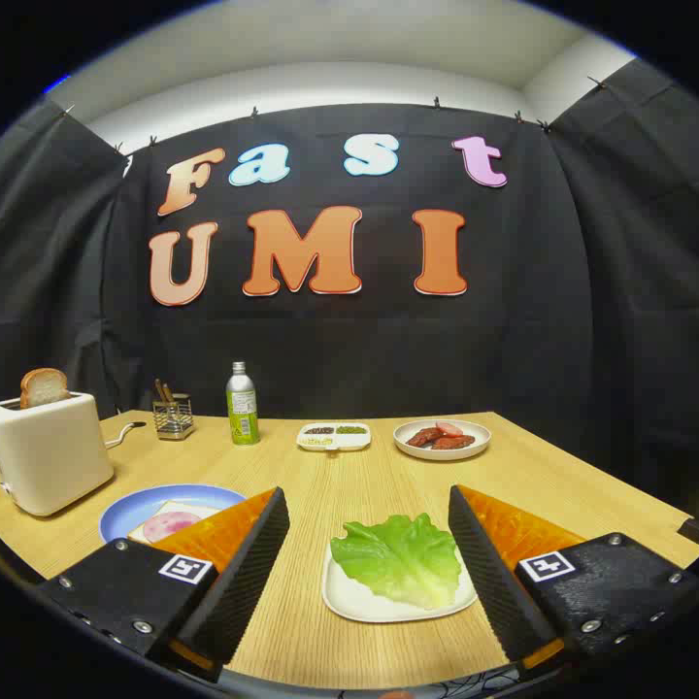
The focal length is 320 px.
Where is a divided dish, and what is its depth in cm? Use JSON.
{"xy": [334, 436], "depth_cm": 67.6}
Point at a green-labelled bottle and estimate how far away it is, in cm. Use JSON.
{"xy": [242, 405], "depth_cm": 63.0}
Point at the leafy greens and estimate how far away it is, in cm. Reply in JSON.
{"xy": [403, 558], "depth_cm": 23.0}
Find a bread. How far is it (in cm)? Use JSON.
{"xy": [180, 512], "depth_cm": 29.2}
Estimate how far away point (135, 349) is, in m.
0.981
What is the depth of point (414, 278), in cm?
89.6
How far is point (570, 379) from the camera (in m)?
0.836
